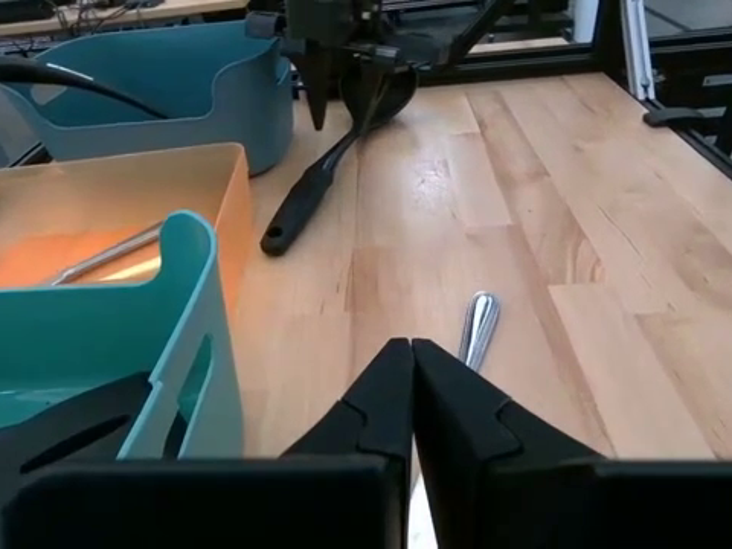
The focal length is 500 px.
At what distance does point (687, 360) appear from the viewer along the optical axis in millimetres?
289

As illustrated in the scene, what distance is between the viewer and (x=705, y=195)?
0.421 metres

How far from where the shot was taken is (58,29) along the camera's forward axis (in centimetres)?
185.5

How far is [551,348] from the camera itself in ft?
1.003

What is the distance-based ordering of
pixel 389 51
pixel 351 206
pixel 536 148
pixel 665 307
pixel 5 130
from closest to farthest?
pixel 665 307 < pixel 389 51 < pixel 351 206 < pixel 536 148 < pixel 5 130

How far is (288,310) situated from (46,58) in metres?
0.425

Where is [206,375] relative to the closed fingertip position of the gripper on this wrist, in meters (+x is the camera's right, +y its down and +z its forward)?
(-0.082, 0.025, 0.112)

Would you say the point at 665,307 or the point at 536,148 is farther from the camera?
the point at 536,148

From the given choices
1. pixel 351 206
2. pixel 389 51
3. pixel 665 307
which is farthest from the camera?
pixel 351 206

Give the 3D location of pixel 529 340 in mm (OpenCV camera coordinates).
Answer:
(104, 42, 313)

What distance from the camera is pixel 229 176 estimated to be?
44.4cm

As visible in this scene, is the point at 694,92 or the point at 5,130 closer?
the point at 694,92

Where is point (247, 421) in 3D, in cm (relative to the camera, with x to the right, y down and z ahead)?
(-6.8, 8.5, 28.5)

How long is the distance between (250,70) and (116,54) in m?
0.246

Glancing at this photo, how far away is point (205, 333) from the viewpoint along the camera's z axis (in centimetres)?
20.2

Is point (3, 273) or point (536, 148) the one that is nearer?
point (3, 273)

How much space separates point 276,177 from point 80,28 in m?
1.846

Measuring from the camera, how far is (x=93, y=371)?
30.2cm

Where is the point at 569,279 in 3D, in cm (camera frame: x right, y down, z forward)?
(14.6, 0.4, 35.4)

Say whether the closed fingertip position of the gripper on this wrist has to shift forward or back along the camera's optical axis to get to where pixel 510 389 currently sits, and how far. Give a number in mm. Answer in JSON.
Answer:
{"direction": "forward", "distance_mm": 176}

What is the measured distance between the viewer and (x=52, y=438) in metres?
0.252

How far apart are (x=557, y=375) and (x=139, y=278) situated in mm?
324

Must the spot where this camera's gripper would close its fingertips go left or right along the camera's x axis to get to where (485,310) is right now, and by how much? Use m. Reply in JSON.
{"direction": "right", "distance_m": 0.070}

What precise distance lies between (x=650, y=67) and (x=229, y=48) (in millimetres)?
511

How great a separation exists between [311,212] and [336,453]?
399 mm

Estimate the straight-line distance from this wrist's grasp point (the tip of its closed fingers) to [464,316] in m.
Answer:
0.233

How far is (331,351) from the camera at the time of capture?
0.322 m
